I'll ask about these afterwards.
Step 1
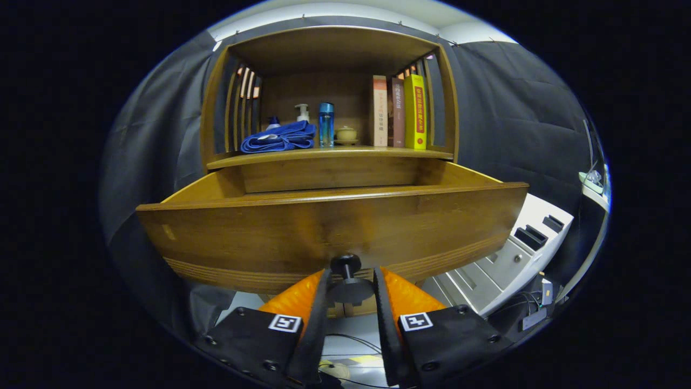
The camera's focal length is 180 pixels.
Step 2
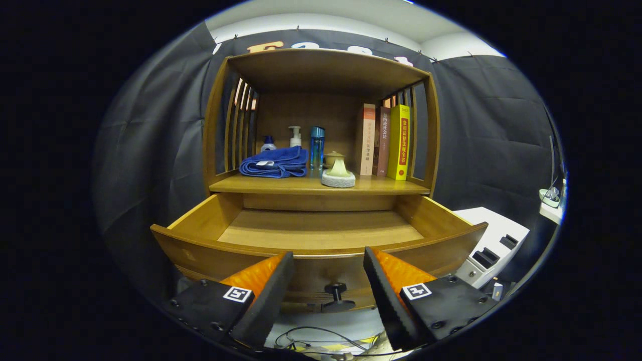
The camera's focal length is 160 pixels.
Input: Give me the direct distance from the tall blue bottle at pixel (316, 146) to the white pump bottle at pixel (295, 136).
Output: Around 9.6cm
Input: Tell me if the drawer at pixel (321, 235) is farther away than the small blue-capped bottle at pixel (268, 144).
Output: No
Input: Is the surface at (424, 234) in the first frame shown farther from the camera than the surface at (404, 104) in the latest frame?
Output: No
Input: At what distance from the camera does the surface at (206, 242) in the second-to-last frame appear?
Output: Around 12.6cm
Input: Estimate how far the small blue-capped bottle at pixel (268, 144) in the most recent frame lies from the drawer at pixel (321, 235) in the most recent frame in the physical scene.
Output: Around 43.8cm
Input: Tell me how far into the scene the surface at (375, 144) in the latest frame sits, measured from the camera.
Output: Around 52.7cm
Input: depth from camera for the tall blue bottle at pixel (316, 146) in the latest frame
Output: Around 59.4cm
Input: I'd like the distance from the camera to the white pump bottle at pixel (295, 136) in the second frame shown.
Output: Around 59.5cm
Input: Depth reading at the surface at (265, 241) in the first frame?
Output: Around 13.2cm
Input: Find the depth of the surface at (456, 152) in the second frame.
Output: Around 96.8cm
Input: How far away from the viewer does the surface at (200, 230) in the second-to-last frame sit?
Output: Around 12.0cm
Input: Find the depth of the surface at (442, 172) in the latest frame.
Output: Around 99.2cm
